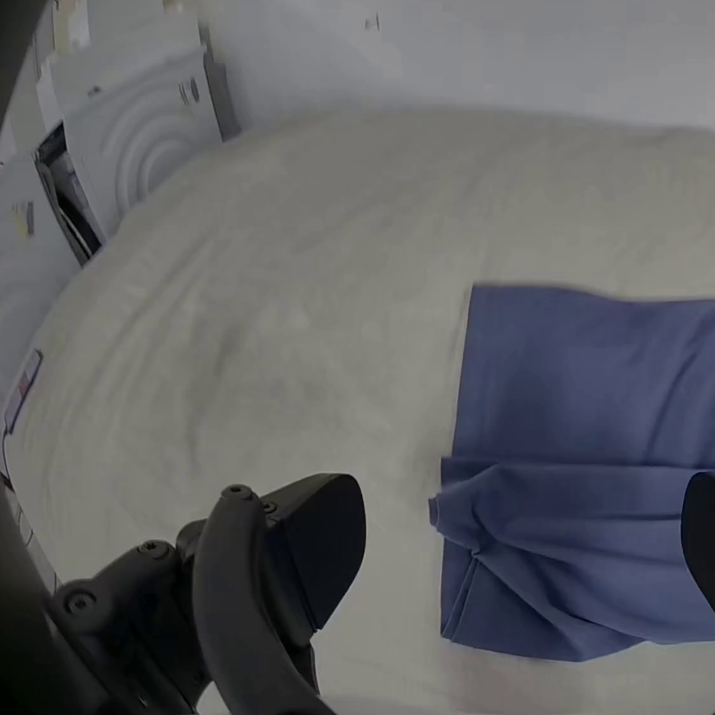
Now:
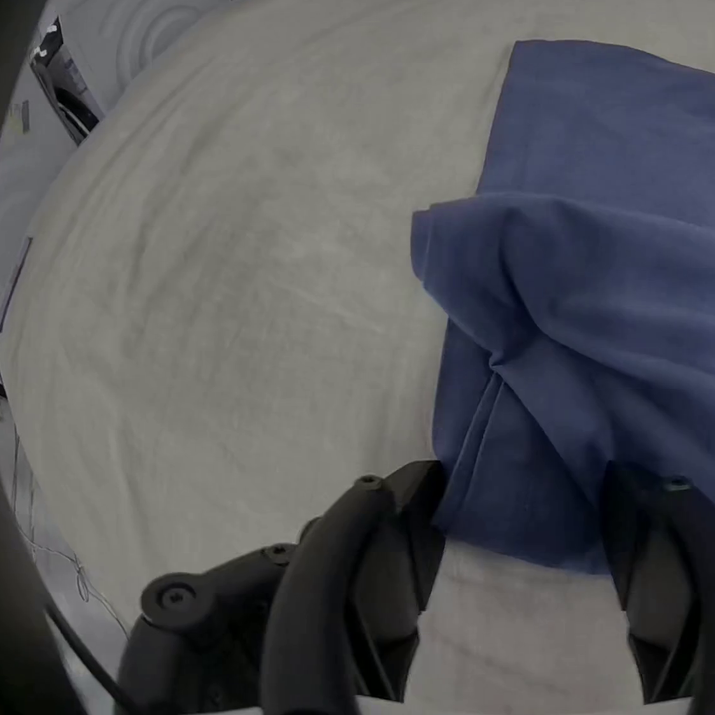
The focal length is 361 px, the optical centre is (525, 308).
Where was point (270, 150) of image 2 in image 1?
[296, 381]
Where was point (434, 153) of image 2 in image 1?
[421, 406]
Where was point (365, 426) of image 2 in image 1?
[402, 588]
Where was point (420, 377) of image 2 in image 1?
[431, 561]
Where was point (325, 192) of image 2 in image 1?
[349, 432]
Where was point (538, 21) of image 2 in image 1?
[490, 245]
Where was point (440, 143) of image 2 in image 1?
[425, 396]
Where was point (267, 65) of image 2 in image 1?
[270, 268]
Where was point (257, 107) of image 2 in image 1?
[272, 324]
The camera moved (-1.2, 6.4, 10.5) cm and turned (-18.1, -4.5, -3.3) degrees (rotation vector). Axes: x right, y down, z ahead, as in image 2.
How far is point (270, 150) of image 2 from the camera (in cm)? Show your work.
In image 1: (296, 381)
Lens distortion: too large to triangulate
Depth by eye ~ 17.9 cm
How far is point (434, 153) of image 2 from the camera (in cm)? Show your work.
In image 1: (421, 406)
Lens distortion: too large to triangulate
Depth by eye ~ 17.2 cm
